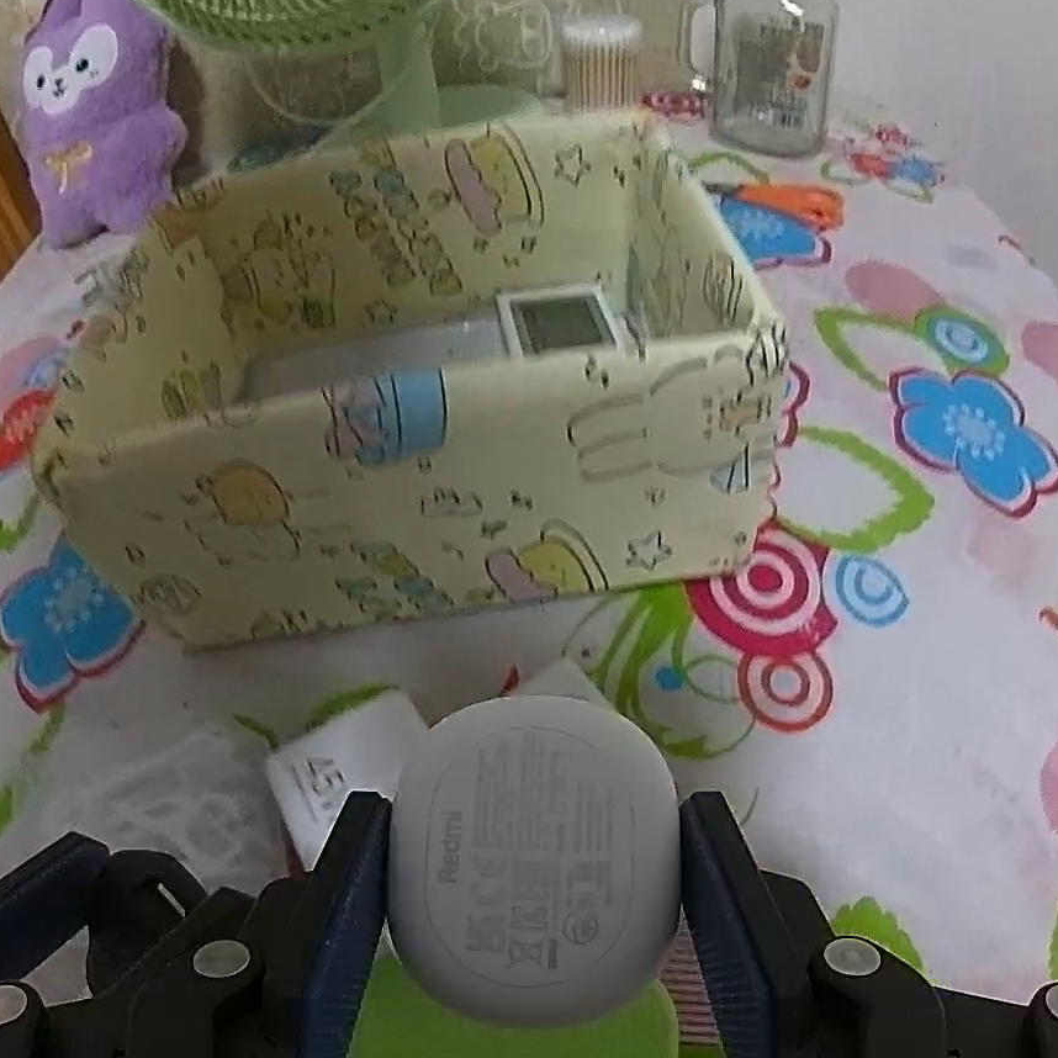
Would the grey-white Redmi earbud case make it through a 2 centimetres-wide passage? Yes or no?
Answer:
No
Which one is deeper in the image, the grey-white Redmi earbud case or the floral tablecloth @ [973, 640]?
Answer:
The floral tablecloth
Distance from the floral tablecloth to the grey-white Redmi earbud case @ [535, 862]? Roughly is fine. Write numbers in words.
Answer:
Nineteen centimetres
